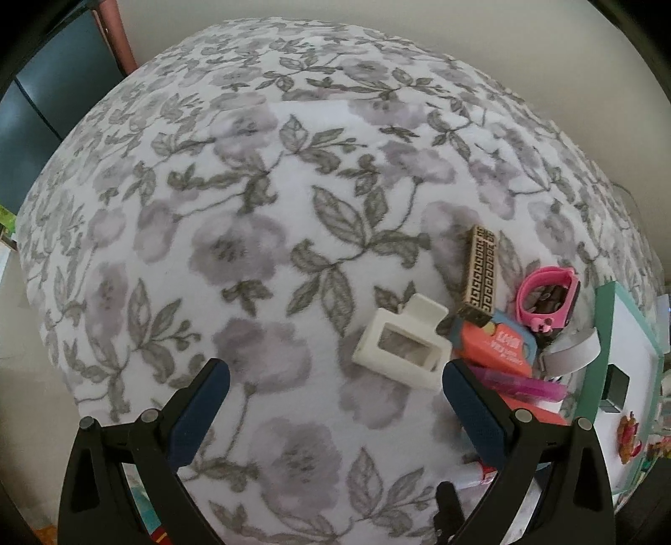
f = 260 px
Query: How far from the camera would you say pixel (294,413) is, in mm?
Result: Approximately 145 millimeters.
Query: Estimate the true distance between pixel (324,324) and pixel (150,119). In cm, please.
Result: It's about 33.7 centimeters.
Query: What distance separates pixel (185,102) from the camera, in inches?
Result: 8.6 inches.
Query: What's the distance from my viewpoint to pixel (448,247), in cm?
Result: The depth is 17.7 centimeters.
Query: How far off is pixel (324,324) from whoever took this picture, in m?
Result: Looks like 0.160 meters.
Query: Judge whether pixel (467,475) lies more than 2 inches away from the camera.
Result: yes
